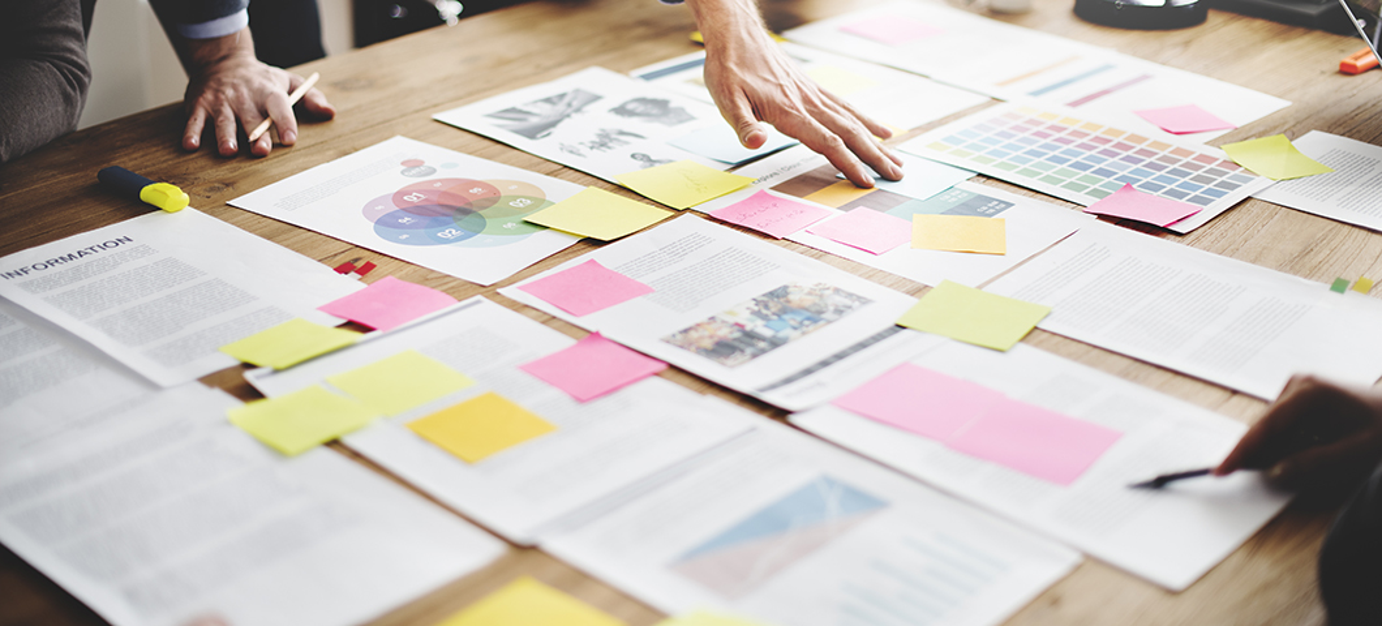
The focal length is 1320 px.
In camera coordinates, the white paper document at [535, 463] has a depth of 810 mm.
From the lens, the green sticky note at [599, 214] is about 1110 mm away.
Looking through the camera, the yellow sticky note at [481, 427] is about 839 mm away.
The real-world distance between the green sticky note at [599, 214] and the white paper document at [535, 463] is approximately 348 mm.
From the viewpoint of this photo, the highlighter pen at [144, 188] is 1121 mm away.
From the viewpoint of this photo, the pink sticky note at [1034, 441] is 825 mm away.
